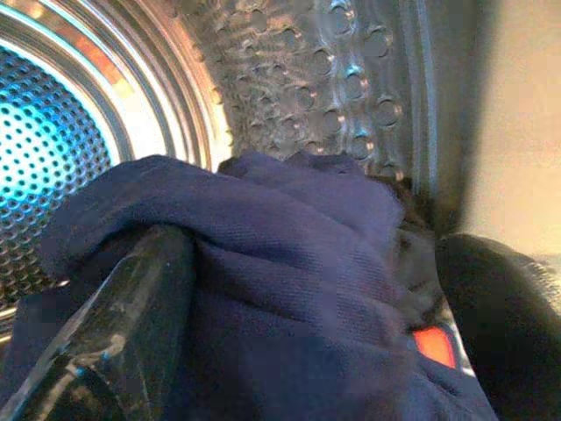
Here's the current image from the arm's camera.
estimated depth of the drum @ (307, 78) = 361 millimetres
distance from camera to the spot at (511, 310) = 71 millimetres
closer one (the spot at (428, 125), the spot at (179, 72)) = the spot at (428, 125)
